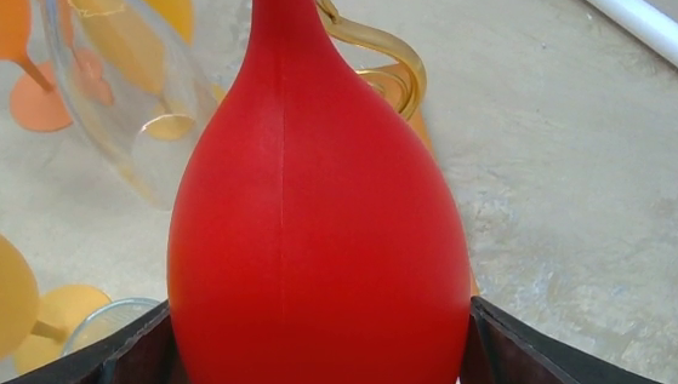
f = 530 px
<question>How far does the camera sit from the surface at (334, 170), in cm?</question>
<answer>9.1 centimetres</answer>
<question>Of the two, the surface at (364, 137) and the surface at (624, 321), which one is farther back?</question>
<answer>The surface at (624, 321)</answer>
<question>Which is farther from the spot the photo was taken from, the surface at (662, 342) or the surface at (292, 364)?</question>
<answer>The surface at (662, 342)</answer>
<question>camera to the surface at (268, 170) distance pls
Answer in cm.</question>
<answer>9.0 centimetres</answer>
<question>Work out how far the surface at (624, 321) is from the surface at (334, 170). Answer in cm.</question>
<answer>34.0 centimetres</answer>
